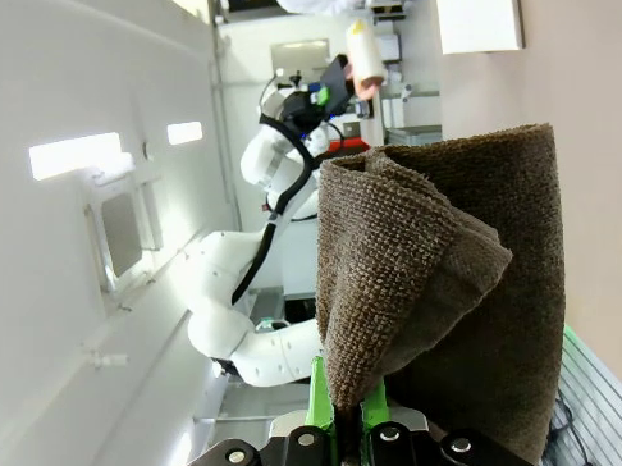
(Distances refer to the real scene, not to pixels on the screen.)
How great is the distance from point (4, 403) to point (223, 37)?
191.01 inches

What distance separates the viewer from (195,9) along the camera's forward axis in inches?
200.65

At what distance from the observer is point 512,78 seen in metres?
0.579

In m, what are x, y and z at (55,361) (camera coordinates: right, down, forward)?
(-1.350, 0.665, 2.143)

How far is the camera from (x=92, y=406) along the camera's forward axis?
2.367 metres

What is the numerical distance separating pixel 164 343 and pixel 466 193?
3.686 metres

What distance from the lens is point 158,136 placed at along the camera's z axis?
12.888 feet

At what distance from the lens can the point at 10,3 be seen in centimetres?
197.9

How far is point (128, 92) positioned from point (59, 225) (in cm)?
149.3

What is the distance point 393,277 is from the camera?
108 mm

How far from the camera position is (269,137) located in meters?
1.002

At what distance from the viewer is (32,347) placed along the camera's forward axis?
1.984 metres

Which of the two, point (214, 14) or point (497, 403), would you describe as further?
point (214, 14)

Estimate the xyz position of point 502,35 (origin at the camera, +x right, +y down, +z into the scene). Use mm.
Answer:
(243, -256, 528)

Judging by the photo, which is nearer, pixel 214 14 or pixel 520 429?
pixel 520 429

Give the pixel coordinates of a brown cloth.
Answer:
(457, 272)

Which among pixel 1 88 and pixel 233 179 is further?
pixel 233 179

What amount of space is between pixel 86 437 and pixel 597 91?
272.3 cm
